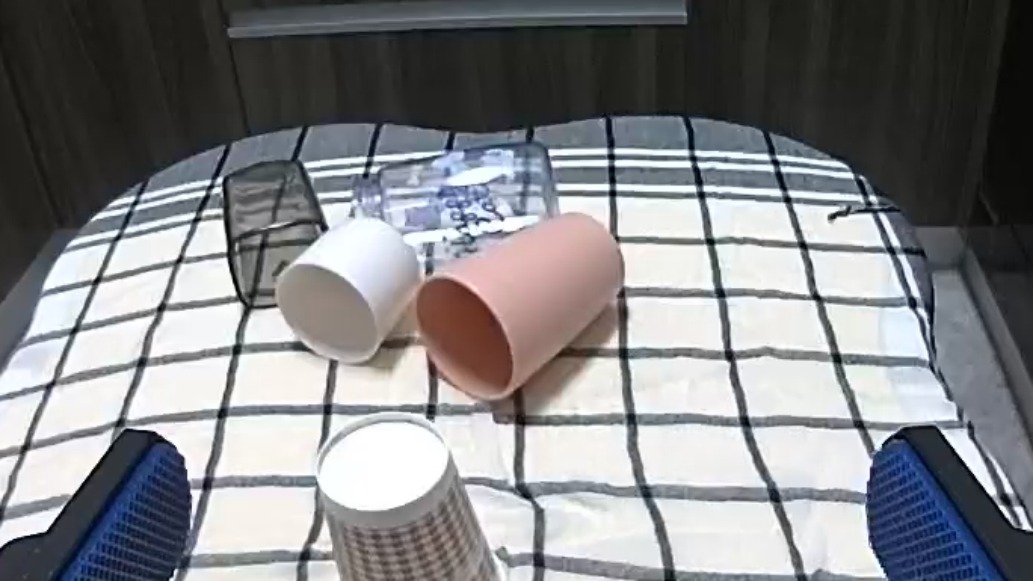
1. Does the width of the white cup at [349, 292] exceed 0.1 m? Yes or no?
no
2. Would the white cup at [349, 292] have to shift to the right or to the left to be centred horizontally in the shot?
right
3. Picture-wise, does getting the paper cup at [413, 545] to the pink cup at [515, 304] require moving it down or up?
up
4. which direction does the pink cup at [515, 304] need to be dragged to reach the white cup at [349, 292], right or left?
left
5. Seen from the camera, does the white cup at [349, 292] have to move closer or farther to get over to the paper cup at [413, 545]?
closer
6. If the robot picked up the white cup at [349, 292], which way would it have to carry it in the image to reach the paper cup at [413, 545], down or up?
down
